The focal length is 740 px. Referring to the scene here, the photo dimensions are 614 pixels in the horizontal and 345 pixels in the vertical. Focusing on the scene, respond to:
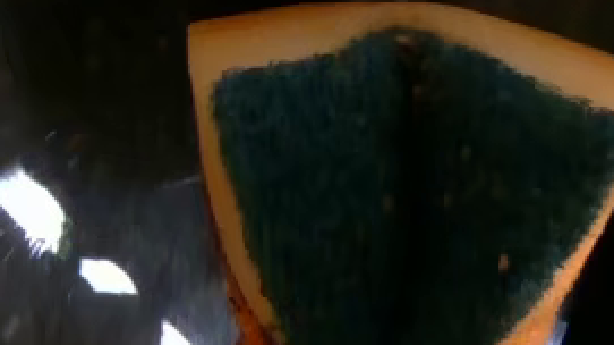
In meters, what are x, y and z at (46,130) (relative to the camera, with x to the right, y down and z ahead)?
(-0.044, -0.007, 0.129)

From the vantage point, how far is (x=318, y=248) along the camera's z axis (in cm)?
7.9

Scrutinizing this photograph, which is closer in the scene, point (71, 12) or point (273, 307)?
point (273, 307)

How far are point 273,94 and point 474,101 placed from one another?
22 mm

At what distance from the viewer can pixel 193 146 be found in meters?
0.135

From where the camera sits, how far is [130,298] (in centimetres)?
14.5

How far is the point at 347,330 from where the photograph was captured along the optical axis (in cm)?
7.7

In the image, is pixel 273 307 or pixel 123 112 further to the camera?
pixel 123 112

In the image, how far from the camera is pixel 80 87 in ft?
0.416

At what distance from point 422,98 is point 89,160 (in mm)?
73

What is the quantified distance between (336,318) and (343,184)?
0.046ft

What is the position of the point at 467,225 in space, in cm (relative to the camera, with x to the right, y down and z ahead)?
(1.8, 0.6, 8.0)

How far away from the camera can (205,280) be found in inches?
5.76

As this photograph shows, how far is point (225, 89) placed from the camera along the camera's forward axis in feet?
0.270

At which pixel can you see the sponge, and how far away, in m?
[418,196], 0.079 m

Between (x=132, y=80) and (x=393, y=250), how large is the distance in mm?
67

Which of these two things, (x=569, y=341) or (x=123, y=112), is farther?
(x=569, y=341)

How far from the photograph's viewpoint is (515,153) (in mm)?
81
